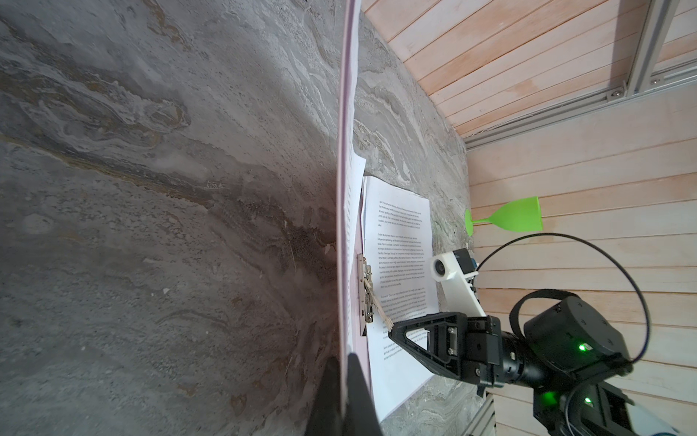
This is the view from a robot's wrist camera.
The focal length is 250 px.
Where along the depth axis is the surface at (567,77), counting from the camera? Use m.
0.640

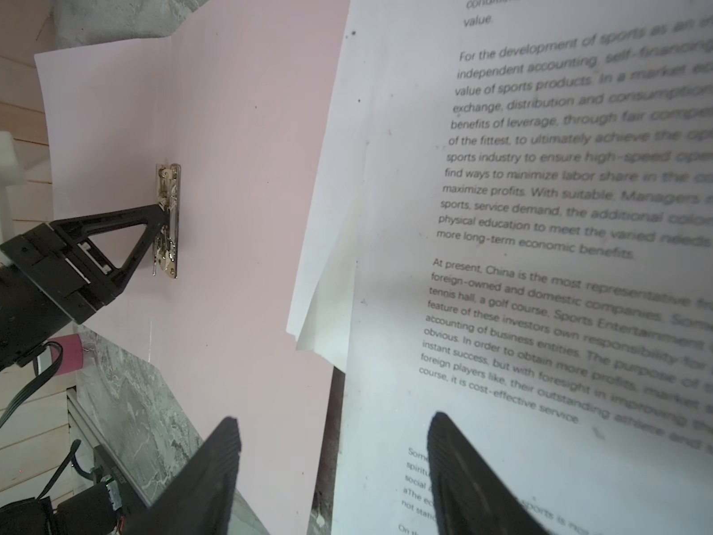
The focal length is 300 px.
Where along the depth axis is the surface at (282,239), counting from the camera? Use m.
0.184

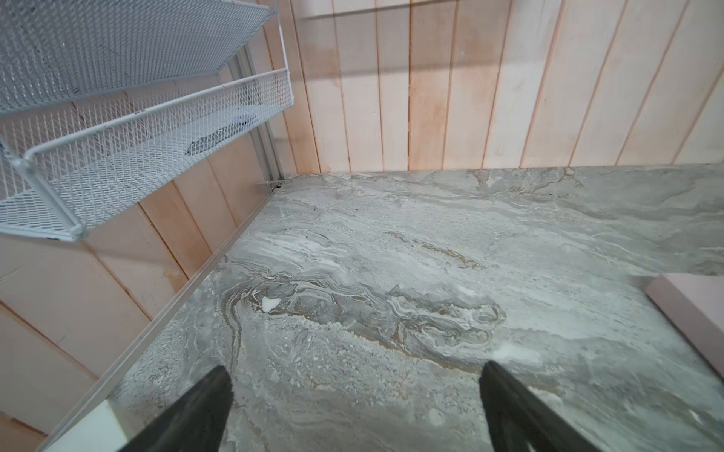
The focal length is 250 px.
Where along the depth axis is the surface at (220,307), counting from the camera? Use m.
0.273

